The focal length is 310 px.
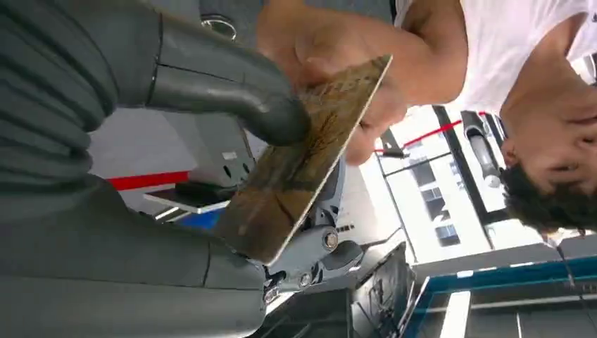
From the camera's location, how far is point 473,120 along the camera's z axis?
167.4cm

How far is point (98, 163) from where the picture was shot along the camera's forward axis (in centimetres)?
328.7

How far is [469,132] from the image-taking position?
1.693 meters

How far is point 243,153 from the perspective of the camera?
1250 mm
